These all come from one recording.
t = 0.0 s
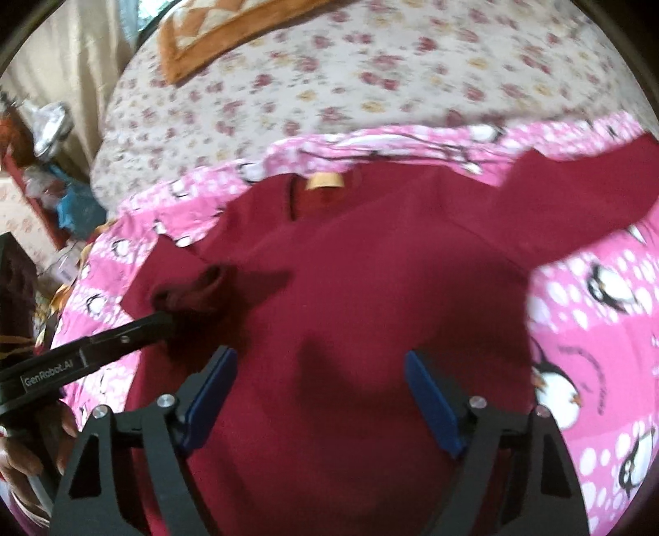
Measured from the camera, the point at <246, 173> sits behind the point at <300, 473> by 0.214 metres.
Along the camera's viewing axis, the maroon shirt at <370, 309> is 0.160 metres out.
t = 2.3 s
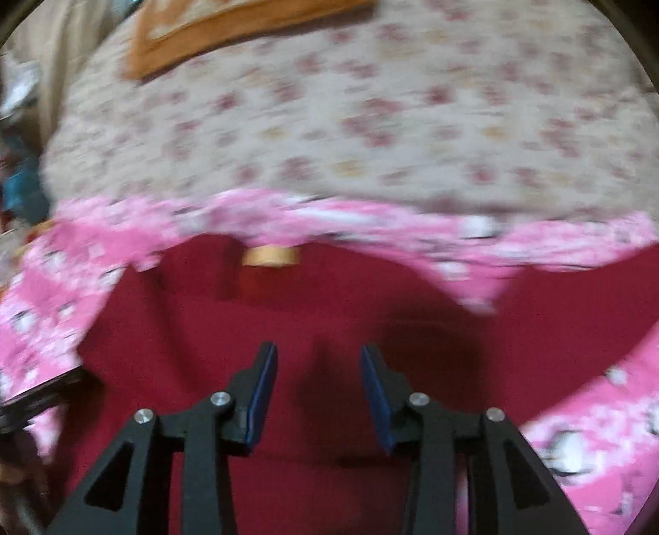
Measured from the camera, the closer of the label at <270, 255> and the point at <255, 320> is the point at <255, 320>.
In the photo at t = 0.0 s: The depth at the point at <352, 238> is 0.210 metres.
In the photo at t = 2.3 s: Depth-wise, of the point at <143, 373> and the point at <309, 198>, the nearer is the point at <143, 373>.
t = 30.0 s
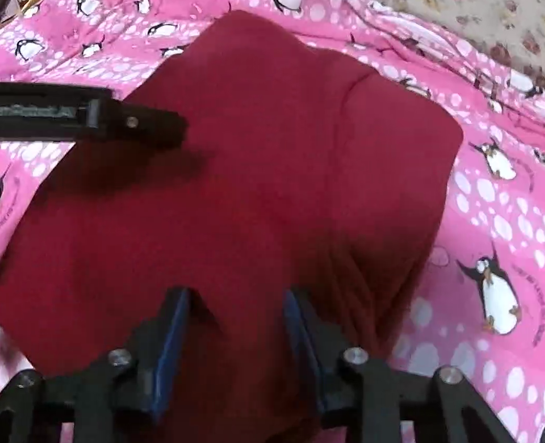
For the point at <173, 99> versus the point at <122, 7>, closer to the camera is the point at <173, 99>.
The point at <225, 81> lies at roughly 0.170 metres from the camera.
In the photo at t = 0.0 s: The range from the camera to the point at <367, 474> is 0.101 metres.
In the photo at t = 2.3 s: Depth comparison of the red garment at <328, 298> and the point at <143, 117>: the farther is the point at <143, 117>.
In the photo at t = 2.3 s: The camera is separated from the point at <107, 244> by 0.324 metres.
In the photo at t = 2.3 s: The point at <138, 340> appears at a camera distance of 0.182 metres.
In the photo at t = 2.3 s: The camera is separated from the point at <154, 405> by 0.146 metres.
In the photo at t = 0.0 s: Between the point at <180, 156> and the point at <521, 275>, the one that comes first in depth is the point at <521, 275>.
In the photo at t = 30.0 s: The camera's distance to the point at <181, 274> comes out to 0.124 metres.
